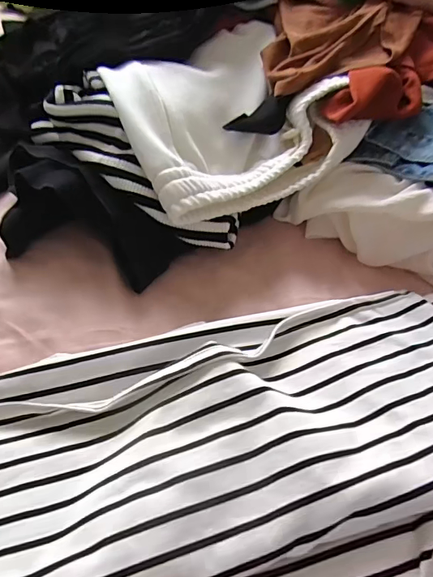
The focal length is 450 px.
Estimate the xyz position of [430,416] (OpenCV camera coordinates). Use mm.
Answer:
(155, 93, 326)

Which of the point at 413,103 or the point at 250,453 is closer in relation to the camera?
the point at 250,453

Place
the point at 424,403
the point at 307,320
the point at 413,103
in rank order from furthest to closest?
the point at 413,103 → the point at 307,320 → the point at 424,403

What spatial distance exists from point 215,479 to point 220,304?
0.19 metres

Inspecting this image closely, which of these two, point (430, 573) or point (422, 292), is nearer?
point (430, 573)

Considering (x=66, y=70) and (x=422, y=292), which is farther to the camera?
(x=66, y=70)

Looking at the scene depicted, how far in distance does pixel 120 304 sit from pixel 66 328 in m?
0.05

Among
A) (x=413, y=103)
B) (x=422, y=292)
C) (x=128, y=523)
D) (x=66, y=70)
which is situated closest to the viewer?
(x=128, y=523)

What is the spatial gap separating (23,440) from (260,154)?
37.3cm

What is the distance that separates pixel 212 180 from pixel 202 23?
0.25 metres

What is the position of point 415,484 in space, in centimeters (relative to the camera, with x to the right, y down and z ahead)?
(12.2, 12.0, 27.8)

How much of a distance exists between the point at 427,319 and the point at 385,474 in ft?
0.58

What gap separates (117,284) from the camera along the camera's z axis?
0.45 m

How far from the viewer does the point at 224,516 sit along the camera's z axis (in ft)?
0.89

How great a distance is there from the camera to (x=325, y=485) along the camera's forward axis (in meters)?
0.27

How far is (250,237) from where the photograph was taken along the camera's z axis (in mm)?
496

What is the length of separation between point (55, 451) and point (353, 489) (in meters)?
0.20

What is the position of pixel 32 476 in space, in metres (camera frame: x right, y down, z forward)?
(-0.125, 0.128, 0.308)

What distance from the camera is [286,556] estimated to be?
262mm

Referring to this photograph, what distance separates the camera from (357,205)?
0.44m

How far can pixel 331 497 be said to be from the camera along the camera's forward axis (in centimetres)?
26.9

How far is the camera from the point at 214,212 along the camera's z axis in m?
0.44

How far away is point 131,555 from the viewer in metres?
0.25
